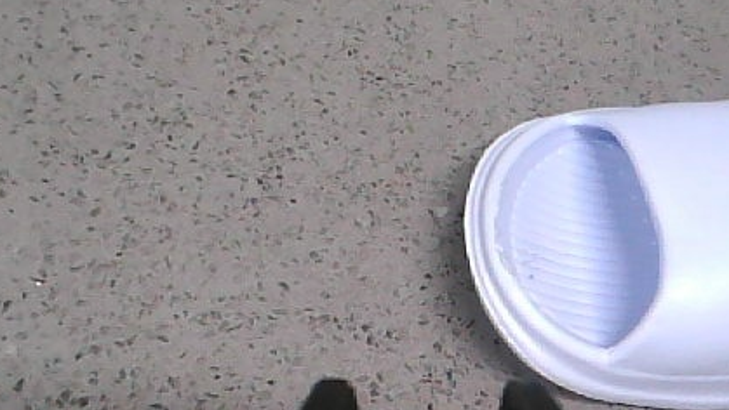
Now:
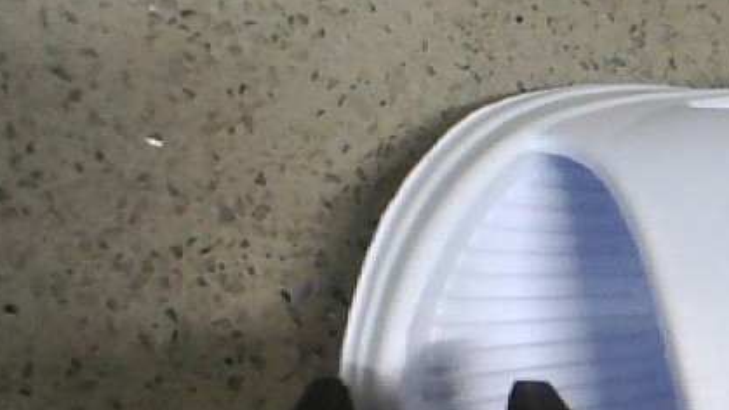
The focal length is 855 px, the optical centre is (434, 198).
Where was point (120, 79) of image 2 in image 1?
[347, 105]
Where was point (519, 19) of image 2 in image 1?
[566, 88]
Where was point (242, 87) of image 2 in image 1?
[408, 112]
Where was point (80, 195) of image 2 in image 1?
[327, 154]
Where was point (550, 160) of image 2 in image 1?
[581, 131]
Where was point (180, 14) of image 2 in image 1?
[376, 78]
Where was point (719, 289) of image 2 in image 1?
[663, 162]
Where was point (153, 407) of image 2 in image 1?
[362, 254]
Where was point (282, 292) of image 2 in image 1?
[430, 209]
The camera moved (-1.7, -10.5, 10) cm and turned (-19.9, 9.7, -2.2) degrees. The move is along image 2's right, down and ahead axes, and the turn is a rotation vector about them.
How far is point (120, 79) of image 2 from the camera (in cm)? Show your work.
Same point in image 1: (347, 105)
Lens distortion: small
Corrected for the turn = (347, 105) rotated by (19.9, -9.7, 2.2) degrees = (187, -238)
Disparity in y = -238 - 79 = -317 px
Pixels from centre = -238 - 198 = -436 px
Depth = (focal length * move down - pixels from centre * move ahead) / disparity = (855 * (-10.5) - (-436) * 10) / (-317) = (-8977.5 - (-4360)) / (-317) = -4617.5 / (-317) = 14.6 cm
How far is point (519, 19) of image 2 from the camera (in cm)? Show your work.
Same point in image 1: (566, 88)
Lens distortion: small
Corrected for the turn = (566, 88) rotated by (19.9, -9.7, 2.2) degrees = (436, -236)
Disparity in y = -236 - 19 = -255 px
Pixels from centre = -236 - 198 = -434 px
Depth = (focal length * move down - pixels from centre * move ahead) / disparity = (855 * (-10.5) - (-434) * 10) / (-255) = (-8977.5 - (-4340)) / (-255) = -4637.5 / (-255) = 18.2 cm
